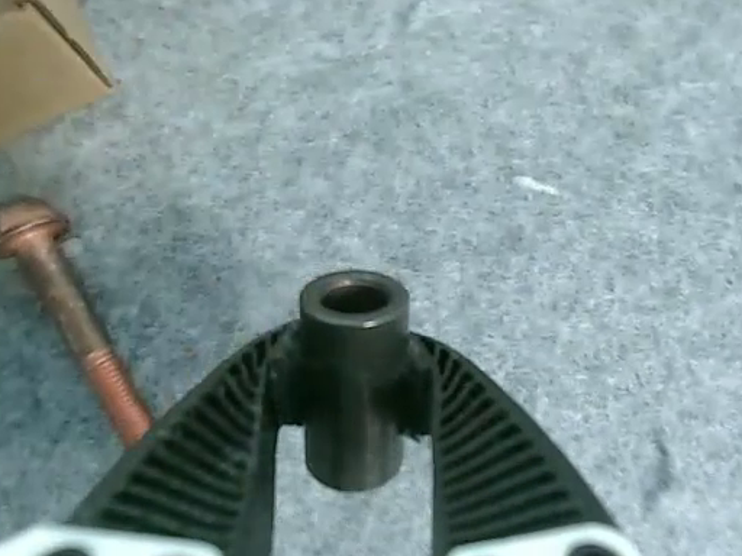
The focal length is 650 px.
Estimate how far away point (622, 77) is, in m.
0.206
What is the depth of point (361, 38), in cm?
20.4
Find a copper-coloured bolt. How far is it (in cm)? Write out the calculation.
Pixel: (29, 230)
Opposite edges: (5, 203), (132, 383)
Span in the image = √((132 − 5)² + (383 − 203)²) = 220 px
Actual span ≈ 5.9 cm
Depth = focal length × actual span / span in the image = 650 × 5.9 / 220 = 17.4 cm
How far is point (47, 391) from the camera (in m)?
0.177
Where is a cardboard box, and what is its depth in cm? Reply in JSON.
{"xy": [6, 60], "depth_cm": 16.0}
